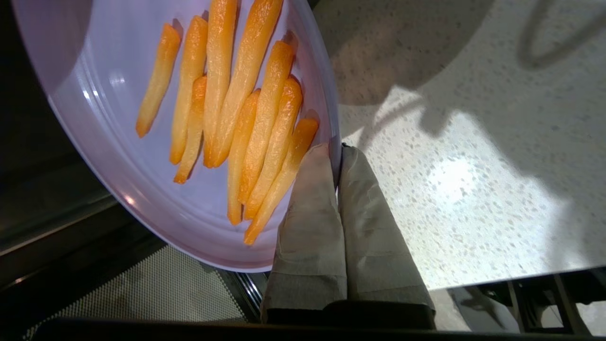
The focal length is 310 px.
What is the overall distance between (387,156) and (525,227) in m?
0.095

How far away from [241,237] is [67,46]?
15.1cm

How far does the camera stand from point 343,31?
198 millimetres

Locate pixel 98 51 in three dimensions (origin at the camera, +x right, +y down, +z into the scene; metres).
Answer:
(-0.123, -0.071, 0.181)

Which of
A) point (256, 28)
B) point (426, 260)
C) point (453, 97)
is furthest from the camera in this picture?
point (426, 260)

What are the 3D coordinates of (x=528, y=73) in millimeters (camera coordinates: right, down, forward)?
(112, -49, 151)

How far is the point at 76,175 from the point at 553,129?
0.334 metres

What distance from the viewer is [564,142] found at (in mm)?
155

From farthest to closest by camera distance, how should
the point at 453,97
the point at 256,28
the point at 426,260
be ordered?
1. the point at 426,260
2. the point at 453,97
3. the point at 256,28

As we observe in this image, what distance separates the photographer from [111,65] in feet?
0.607

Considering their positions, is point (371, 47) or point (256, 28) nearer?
point (256, 28)

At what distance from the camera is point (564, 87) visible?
0.477 feet

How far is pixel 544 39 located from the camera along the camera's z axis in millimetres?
142

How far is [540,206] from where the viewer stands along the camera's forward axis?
17.4cm

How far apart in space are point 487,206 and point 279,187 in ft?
0.445

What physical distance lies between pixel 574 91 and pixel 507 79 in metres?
0.029

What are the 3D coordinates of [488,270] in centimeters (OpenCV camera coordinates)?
(12.9, 6.9, 21.1)

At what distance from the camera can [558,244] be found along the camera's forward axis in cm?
17.7

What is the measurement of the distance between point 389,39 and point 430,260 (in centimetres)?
16.5

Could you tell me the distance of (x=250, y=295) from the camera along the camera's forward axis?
0.470m

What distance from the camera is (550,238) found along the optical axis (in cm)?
17.9

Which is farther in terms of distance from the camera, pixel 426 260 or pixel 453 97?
pixel 426 260
